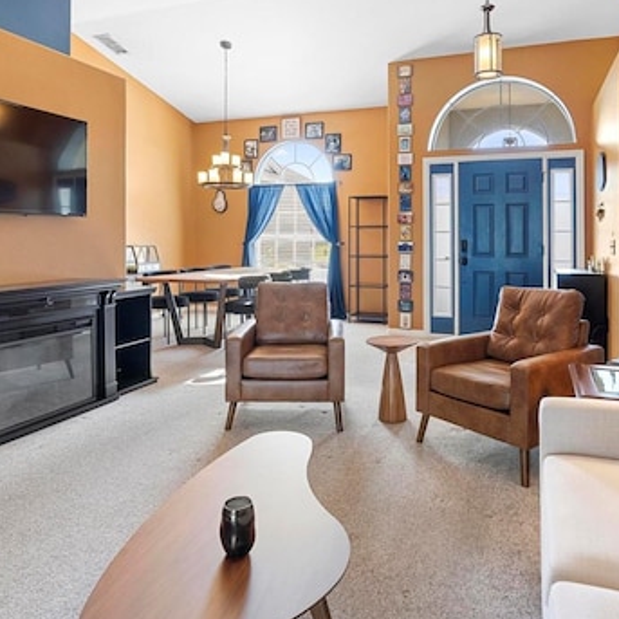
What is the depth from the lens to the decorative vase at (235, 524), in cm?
130.9
